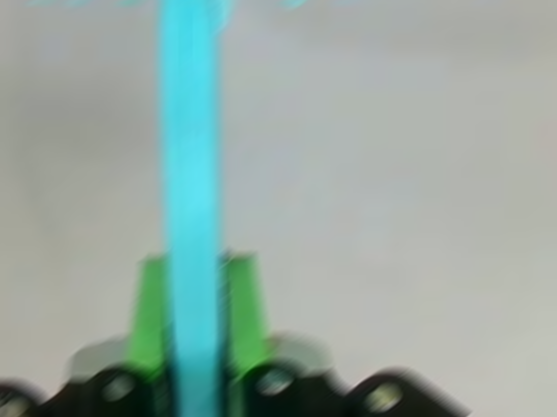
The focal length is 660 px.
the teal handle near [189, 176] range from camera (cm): 12.0
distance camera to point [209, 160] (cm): 12.1
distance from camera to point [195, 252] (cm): 12.2
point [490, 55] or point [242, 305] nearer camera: point [242, 305]
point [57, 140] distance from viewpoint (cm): 32.7
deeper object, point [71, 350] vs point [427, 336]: point [427, 336]
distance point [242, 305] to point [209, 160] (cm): 3.0
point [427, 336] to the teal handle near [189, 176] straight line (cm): 37.6
